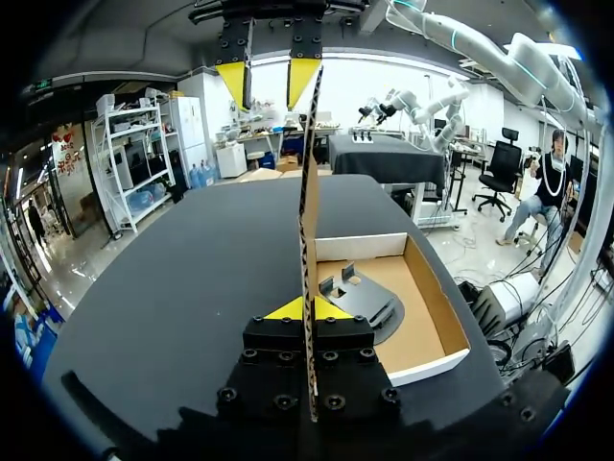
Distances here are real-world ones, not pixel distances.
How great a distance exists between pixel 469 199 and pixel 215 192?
3.184m

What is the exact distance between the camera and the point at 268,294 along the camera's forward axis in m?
0.246

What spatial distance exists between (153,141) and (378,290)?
4.031 meters

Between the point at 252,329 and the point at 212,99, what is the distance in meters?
5.342

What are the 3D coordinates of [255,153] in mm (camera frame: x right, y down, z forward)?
(-1076, -1459, 3830)

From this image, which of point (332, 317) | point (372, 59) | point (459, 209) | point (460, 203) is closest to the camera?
point (332, 317)

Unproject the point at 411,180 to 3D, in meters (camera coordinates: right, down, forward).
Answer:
(0.654, -0.289, 1.160)

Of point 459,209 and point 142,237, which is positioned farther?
point 459,209

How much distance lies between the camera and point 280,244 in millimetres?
342

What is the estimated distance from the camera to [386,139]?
5.334ft

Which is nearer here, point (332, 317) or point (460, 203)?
point (332, 317)

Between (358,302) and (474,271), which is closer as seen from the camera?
(358,302)

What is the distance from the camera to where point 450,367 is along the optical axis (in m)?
0.116

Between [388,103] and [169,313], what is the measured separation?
1.547m

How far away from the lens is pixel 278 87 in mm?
3973

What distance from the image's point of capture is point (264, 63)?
3625mm

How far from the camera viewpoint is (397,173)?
1143 mm

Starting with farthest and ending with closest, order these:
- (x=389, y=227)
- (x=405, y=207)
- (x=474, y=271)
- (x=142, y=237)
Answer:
(x=405, y=207) > (x=474, y=271) > (x=142, y=237) > (x=389, y=227)

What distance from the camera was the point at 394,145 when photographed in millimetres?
1332

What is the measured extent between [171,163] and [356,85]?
14.174ft

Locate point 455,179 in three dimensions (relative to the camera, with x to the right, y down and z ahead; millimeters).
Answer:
(1547, -488, 1698)

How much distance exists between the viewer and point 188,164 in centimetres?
335.0

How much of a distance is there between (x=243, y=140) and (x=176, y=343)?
4551mm
